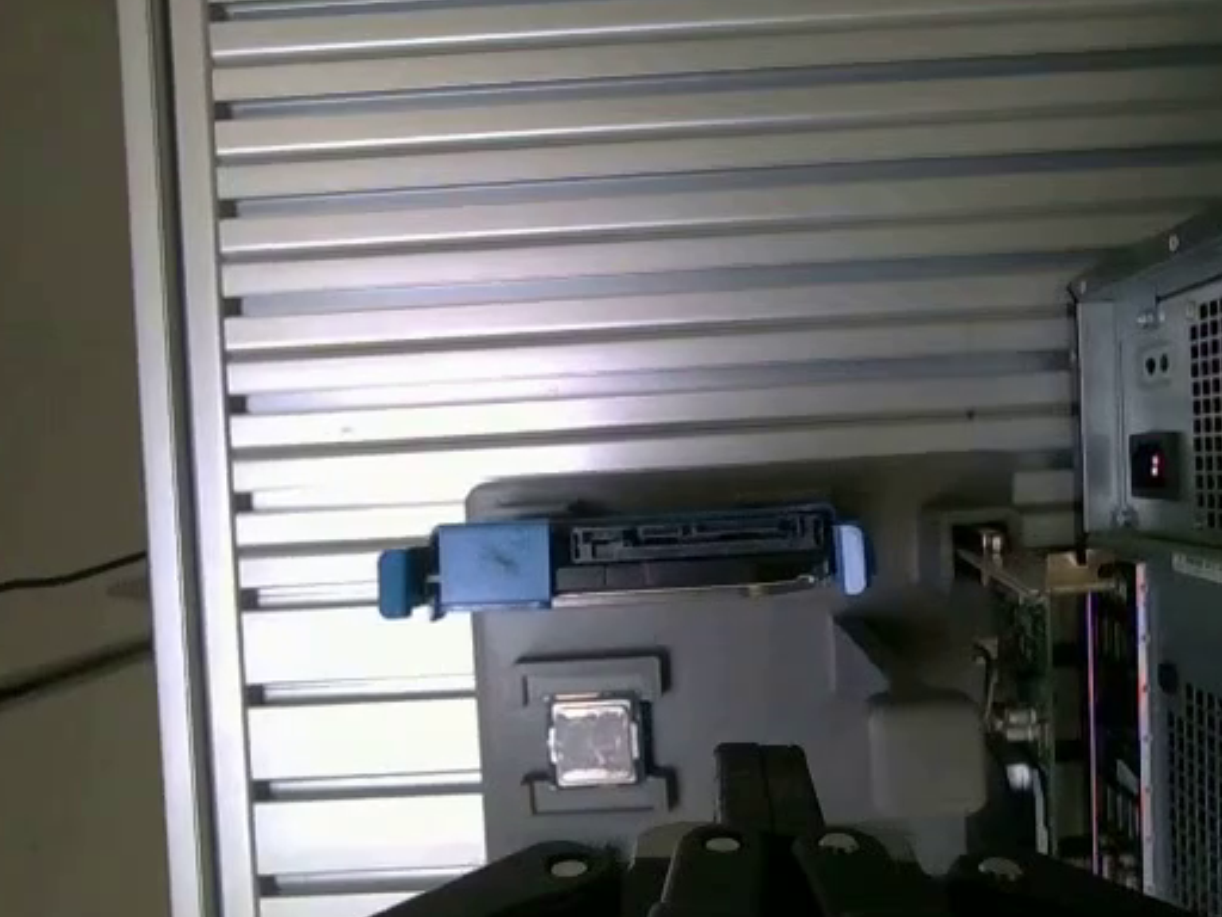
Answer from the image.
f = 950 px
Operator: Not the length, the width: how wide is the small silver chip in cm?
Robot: 3 centimeters
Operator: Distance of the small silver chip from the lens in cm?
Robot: 36 centimeters
